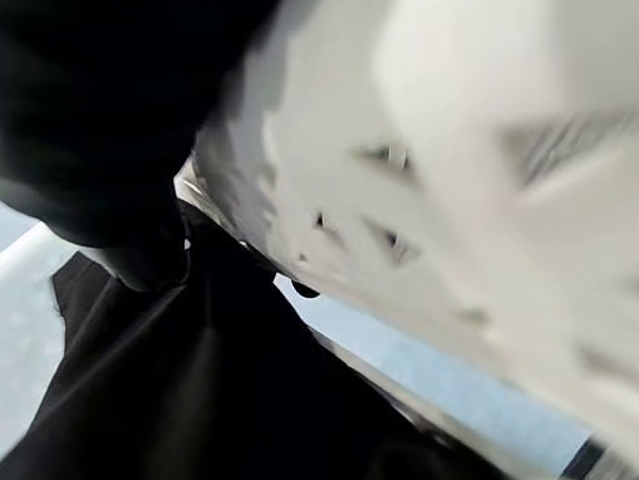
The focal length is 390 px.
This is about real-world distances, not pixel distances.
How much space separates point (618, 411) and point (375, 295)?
4.6 cm

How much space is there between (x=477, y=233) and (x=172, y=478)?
76 millimetres

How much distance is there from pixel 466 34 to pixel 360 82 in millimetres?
16

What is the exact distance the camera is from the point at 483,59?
4.8 centimetres

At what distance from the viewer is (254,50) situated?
67mm

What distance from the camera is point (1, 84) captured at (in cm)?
5.5

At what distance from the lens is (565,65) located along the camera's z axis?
45 mm

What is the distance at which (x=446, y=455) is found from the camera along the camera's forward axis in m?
0.086

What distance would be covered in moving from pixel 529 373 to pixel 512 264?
0.025 metres

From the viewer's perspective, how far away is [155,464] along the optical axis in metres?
0.080

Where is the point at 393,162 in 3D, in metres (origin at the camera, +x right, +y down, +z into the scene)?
(0.012, -0.012, 0.063)

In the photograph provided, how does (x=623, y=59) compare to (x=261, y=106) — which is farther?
(x=261, y=106)

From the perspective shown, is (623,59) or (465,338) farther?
(465,338)

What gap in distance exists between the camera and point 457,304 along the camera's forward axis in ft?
0.245

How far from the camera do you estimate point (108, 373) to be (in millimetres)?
90

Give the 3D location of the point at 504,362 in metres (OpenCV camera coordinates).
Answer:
(0.035, 0.024, 0.075)

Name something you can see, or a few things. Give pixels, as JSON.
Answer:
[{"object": "black garment", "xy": [191, 427]}, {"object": "basket wall", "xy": [466, 138]}]
